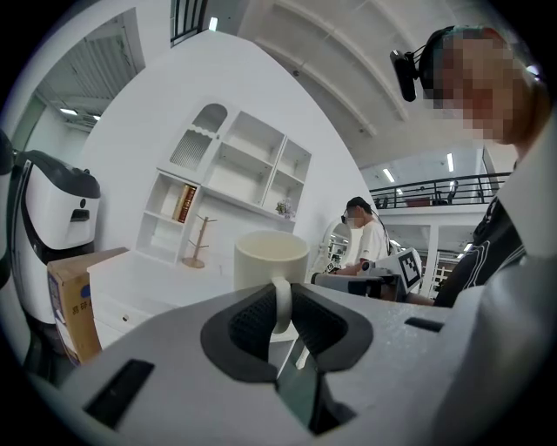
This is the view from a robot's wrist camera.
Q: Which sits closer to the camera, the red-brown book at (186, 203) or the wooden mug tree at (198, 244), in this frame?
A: Going with the red-brown book.
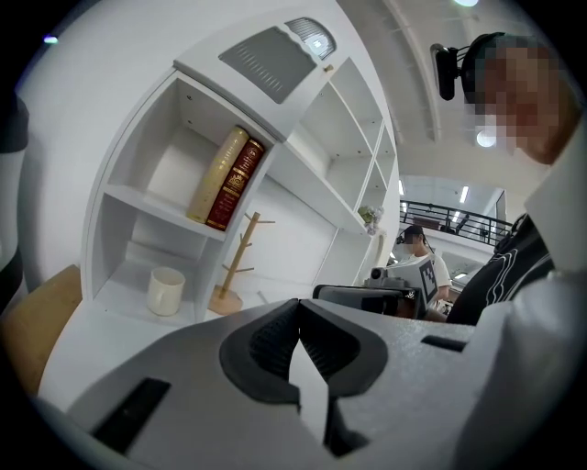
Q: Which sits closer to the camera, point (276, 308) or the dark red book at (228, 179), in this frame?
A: Going with point (276, 308).
